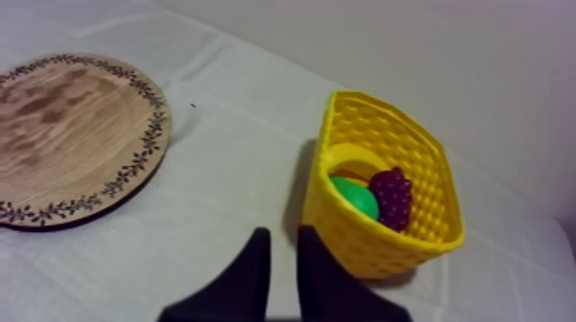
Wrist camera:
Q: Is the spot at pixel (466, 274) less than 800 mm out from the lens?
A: Yep.
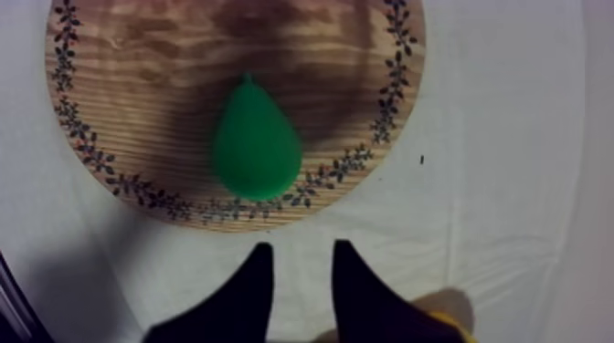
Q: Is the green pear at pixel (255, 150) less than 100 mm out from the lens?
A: Nope.
